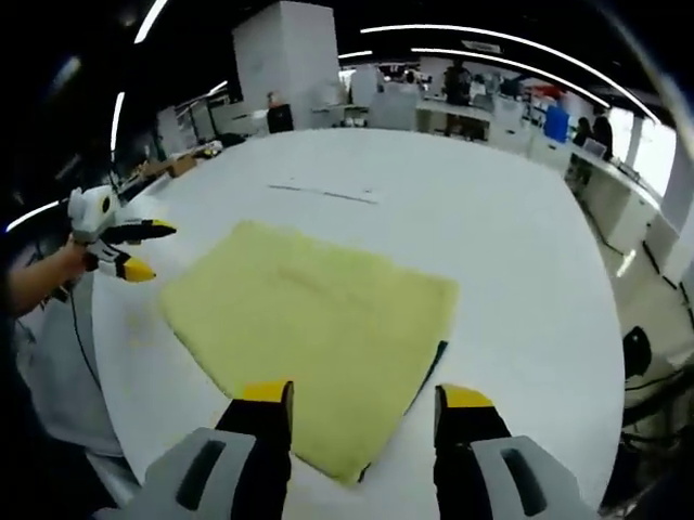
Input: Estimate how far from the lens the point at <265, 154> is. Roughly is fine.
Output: 0.75 m.
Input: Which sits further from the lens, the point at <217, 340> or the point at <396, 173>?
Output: The point at <396, 173>.
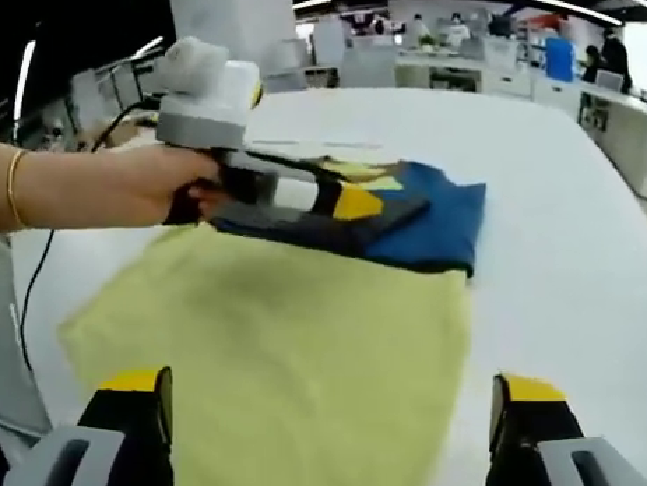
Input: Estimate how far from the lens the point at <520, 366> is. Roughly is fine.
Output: 0.15 m.
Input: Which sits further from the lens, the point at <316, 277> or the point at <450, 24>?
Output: The point at <450, 24>.
